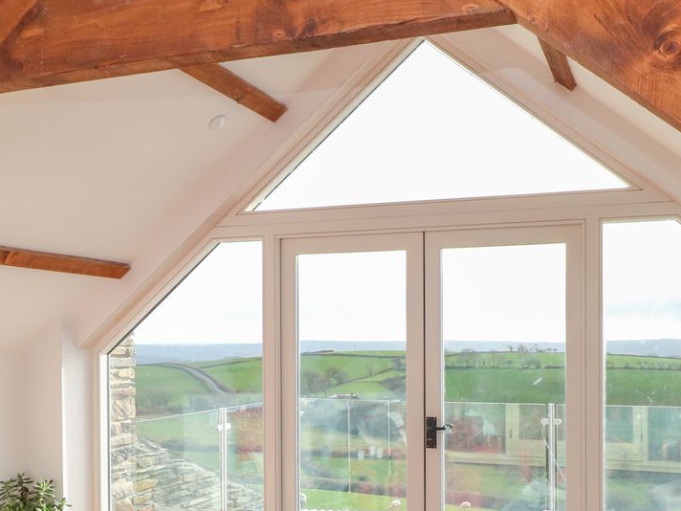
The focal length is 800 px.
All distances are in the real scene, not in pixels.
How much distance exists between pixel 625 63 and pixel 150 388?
364 centimetres

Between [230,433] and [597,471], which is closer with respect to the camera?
[597,471]

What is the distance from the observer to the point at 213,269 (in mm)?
4496

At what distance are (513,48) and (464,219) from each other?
2.64ft

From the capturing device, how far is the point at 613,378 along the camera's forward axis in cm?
356

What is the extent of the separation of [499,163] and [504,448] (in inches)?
54.0

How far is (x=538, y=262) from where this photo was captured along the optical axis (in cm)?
377

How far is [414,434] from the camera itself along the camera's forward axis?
3923 mm

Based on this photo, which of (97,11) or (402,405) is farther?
(402,405)

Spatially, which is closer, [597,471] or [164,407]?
[597,471]

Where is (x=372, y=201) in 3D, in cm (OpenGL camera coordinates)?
(17, 26, -412)

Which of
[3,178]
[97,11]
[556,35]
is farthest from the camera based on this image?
[3,178]

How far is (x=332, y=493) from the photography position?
4095 millimetres

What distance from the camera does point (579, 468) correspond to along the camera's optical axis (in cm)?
354

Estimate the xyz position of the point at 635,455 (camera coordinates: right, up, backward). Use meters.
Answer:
(1.36, -0.92, -3.48)

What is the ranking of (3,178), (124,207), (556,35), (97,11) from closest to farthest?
(556,35) → (97,11) → (3,178) → (124,207)

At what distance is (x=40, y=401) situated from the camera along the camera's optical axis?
4.56m

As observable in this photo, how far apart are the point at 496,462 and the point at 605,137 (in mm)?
1599

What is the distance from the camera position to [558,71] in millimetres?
3351

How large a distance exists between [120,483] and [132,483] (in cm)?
7

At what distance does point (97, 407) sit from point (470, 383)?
2174mm

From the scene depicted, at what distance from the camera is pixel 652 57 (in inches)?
61.6

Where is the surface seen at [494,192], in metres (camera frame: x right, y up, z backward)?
(0.74, 0.30, -3.88)
